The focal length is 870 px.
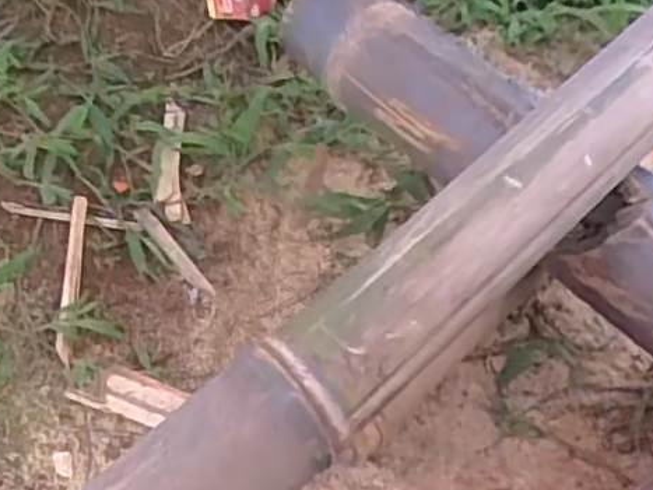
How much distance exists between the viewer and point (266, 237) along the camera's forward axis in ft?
2.662

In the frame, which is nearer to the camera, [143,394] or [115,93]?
[143,394]

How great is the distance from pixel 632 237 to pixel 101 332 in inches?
16.61

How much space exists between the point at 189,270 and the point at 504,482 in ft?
1.050

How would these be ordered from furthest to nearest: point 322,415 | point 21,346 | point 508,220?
point 21,346, point 508,220, point 322,415

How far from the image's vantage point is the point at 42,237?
2.554ft

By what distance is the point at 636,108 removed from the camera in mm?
610

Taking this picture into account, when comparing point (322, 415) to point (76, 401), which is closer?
point (322, 415)

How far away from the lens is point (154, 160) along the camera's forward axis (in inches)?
32.68

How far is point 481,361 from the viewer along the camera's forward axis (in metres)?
0.726

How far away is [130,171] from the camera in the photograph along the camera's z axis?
0.832 m

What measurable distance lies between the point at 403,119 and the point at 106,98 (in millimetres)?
330

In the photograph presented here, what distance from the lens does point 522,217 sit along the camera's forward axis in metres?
0.560

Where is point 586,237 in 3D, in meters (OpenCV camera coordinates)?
(0.192, -0.005, 0.651)

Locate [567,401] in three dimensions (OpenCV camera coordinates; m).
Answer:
(0.194, 0.126, 0.706)

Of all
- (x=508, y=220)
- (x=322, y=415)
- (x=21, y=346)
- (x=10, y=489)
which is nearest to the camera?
(x=322, y=415)

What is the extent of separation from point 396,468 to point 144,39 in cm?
53.2

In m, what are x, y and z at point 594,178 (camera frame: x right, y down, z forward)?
(0.180, -0.044, 0.589)

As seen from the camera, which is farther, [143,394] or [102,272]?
[102,272]

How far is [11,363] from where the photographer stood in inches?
27.16

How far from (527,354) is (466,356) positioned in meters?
0.053

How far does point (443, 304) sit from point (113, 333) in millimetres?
317

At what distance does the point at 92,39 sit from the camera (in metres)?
0.925
